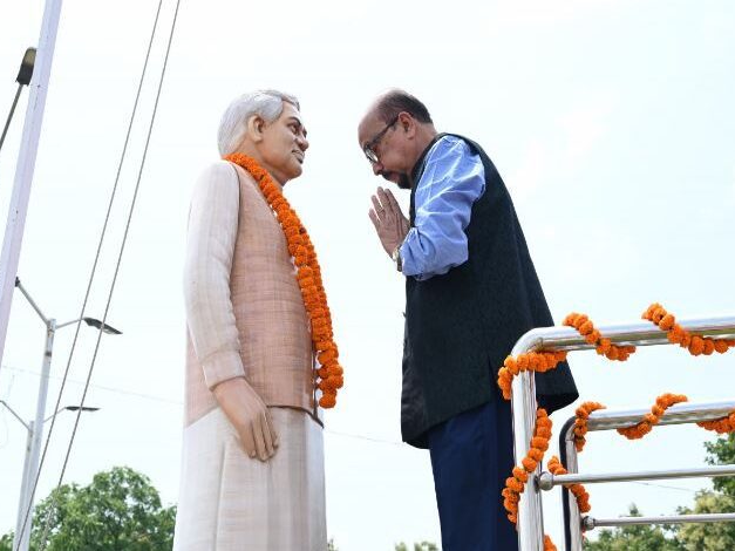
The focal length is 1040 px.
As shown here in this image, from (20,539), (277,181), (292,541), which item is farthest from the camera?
(20,539)

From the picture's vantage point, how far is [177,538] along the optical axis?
3112 millimetres

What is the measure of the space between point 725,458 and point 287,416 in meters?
28.0

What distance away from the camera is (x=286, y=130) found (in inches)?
147

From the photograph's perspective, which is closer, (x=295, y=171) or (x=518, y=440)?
(x=518, y=440)

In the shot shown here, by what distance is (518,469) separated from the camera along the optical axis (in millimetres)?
2475

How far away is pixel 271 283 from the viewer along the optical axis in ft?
11.0

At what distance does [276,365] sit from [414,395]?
44cm

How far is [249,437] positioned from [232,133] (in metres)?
1.22

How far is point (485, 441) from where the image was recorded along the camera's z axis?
9.66 ft

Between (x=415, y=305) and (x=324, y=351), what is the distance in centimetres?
35

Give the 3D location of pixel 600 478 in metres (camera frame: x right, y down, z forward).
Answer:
(0.55, 0.48, 2.47)

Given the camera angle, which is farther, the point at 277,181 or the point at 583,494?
the point at 277,181

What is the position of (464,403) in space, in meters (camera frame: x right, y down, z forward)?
(0.28, 0.37, 2.98)

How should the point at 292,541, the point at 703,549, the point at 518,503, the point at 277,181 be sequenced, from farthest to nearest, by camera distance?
1. the point at 703,549
2. the point at 277,181
3. the point at 292,541
4. the point at 518,503

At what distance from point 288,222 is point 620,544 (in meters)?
34.6

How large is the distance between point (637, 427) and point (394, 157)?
1.29m

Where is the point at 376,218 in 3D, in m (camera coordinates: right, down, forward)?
(0.03, -0.19, 3.51)

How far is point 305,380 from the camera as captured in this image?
328 centimetres

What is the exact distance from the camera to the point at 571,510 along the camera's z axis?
9.28 feet

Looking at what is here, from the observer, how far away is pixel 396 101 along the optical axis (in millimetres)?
3637

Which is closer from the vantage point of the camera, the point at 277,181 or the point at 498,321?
the point at 498,321

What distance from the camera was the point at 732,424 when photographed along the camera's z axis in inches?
106
